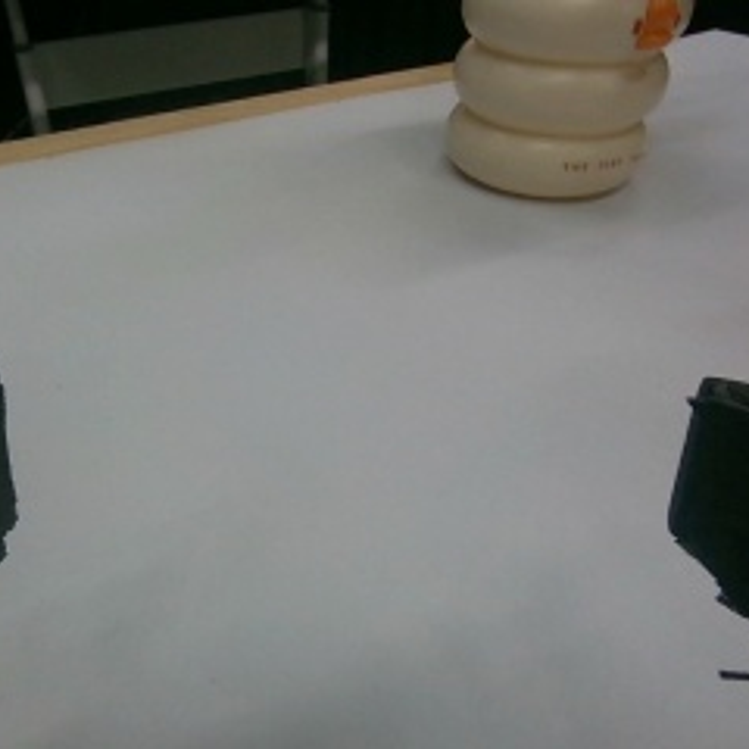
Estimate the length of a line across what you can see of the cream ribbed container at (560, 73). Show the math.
Actual span ≈ 9.1 cm
Edge pixels: (460, 99), (656, 99)
Span in the image = 656 − 460 = 196 px
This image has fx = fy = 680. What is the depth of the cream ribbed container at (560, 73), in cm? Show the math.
Distance from the camera = focal length × actual span / span in the image = 680 × 9.1 / 196 = 31.6 cm
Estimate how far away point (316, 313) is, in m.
0.27
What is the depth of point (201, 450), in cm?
21.4
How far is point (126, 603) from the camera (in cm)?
17.3
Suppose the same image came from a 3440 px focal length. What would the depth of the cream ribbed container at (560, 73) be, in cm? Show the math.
Distance from the camera = focal length × actual span / span in the image = 3440 × 9.1 / 196 = 159.7 cm
